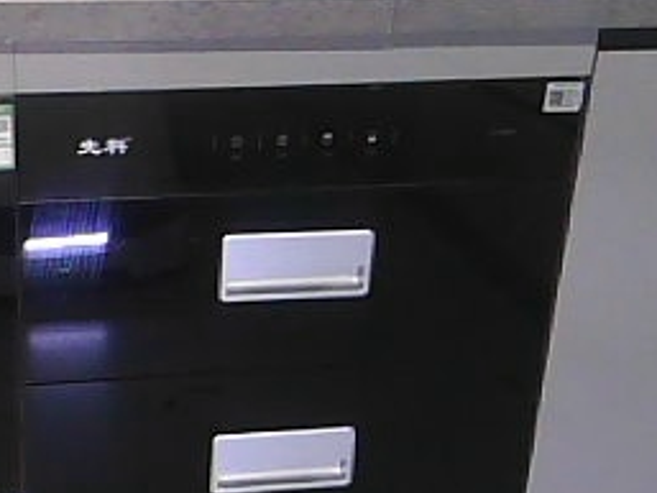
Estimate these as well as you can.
**Judging from the image, how far is the spot at column 21, row 8 from the spot at column 221, row 328, in meters?**
0.40 m

**Tell me how far into the scene the spot at column 134, row 85 sits, measured from the camera. Answer in meters.**
1.23 m

**Which is closer to where the photo was taken from, the spot at column 479, row 420 or the spot at column 21, row 8?**
the spot at column 21, row 8

**Straight-line distance, the spot at column 210, row 335 to the spot at column 134, row 85, in meters?**
0.29 m

**Give the depth of the spot at column 210, row 335 relative to the camera. Answer in meters.**
1.35 m

**How far does the spot at column 221, row 328 lie from the point of view of this shot, in meters?**
1.35 m

**what depth is the spot at column 515, row 381 at
Answer in meters.**
1.49 m

**Along the viewing direction, how far away is the spot at column 182, row 453, in meters?**
1.40 m

